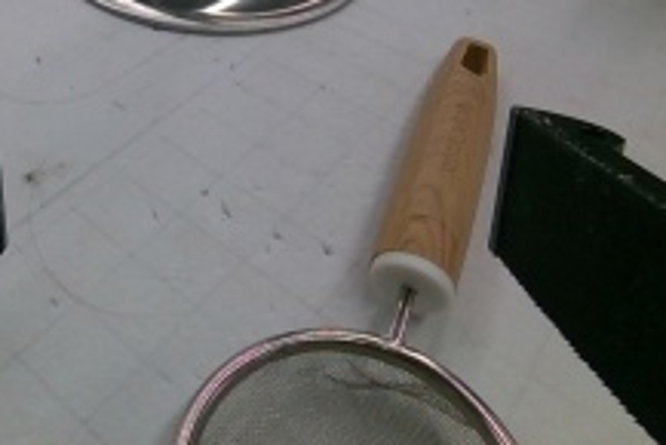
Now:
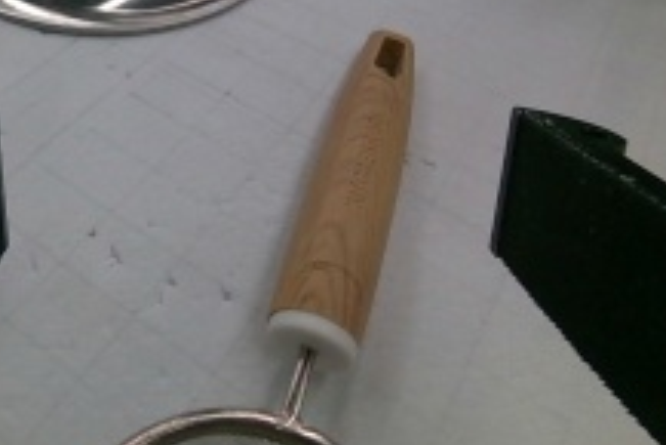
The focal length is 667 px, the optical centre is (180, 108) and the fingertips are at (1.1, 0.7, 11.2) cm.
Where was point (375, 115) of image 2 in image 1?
[464, 103]
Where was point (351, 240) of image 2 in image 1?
[446, 200]
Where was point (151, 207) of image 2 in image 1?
[257, 174]
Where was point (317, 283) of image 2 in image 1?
[417, 231]
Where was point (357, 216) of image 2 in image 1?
[450, 182]
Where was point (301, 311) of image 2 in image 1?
[403, 252]
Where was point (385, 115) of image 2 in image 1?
[473, 103]
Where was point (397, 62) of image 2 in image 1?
[481, 65]
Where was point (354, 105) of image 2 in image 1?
[444, 95]
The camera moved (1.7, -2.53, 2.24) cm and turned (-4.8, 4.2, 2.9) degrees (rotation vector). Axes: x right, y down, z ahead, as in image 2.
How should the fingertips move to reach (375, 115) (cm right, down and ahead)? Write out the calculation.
In image 1: (464, 103)
Lens distortion: small
Without the rotation = (464, 103) rotated by (4.8, -4.2, -2.9) degrees = (407, 35)
Parallax in y = 35 − 115 = -80 px
Pixels from centre = 35 − 108 = -73 px
Depth = (focal length × move down − pixels from centre × move ahead) ÷ parallax = (667 × (-2.53) − (-73) × 2.24) ÷ (-80) = (-1687.51 − (-163.52)) ÷ (-80) = -1523.99 ÷ (-80) = 19.0 cm
Right of the camera = (x − centre x) × depth ÷ focal length = (375 − 180) × 19.0 ÷ 667 = 5.6 cm
Down from the camera = (y − centre y) × depth ÷ focal length = (115 − 108) × 19.0 ÷ 667 = 0.2 cm
Offset = (right, down, depth) − fingertips = (5.6, 0.2, 19.0) − (1.1, 0.7, 11.2) = (4.5, -0.5, 7.8) cm
If I closed now, would that point be between the fingertips? no
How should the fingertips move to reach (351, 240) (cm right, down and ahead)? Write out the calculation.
In image 1: (446, 200)
Lens distortion: small
Without the rotation = (446, 200) rotated by (4.8, -4.2, -2.9) degrees = (392, 130)
Parallax in y = 130 − 240 = -110 px
Pixels from centre = 130 − 108 = 22 px
Depth = (focal length × move down − pixels from centre × move ahead) ÷ parallax = (667 × (-2.53) − 22 × 2.24) ÷ (-110) = (-1687.51 − 49.28) ÷ (-110) = -1736.79 ÷ (-110) = 15.8 cm
Right of the camera = (x − centre x) × depth ÷ focal length = (351 − 180) × 15.8 ÷ 667 = 4.1 cm
Down from the camera = (y − centre y) × depth ÷ focal length = (240 − 108) × 15.8 ÷ 667 = 3.1 cm
Offset = (right, down, depth) − fingertips = (4.1, 3.1, 15.8) − (1.1, 0.7, 11.2) = (3.0, 2.4, 4.6) cm
If I closed now, would that point be between the fingertips? no
